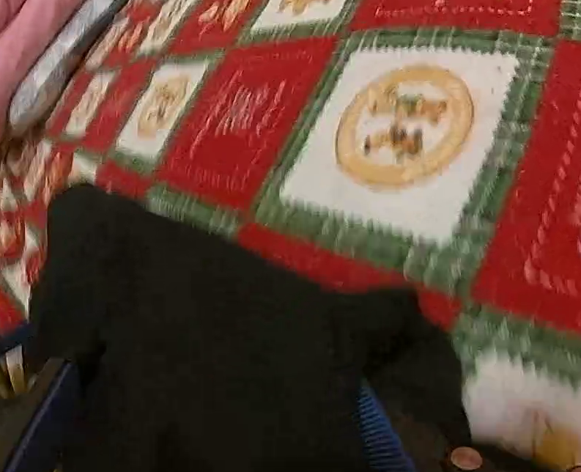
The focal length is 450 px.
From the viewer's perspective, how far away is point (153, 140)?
0.28m

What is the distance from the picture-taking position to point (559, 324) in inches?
3.87

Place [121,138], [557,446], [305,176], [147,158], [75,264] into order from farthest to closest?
[121,138] → [147,158] → [75,264] → [305,176] → [557,446]

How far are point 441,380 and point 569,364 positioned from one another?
3.5 cm

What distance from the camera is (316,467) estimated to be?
11.5cm

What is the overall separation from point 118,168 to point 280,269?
198mm

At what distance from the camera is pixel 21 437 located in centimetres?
7.0

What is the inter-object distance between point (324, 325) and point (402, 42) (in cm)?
11.8

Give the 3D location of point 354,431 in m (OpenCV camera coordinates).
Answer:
(0.019, 0.052, 0.113)

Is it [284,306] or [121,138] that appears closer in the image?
[284,306]

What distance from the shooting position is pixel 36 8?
0.53 metres

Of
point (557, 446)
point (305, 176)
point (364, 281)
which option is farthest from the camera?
point (305, 176)

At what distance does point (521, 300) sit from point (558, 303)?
1.1cm

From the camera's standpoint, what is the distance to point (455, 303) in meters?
0.12

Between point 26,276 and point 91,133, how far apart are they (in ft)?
0.57

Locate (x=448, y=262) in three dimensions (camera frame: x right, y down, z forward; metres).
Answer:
(0.046, 0.007, 0.125)

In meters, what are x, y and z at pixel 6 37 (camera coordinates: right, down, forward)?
(-0.402, -0.300, 0.518)

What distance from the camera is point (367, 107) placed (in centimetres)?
16.7

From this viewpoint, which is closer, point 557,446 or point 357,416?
point 557,446

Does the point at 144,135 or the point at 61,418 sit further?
the point at 144,135

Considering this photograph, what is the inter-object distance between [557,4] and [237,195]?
0.519ft

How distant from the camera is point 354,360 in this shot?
11.8 centimetres

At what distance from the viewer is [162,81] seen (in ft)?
1.04
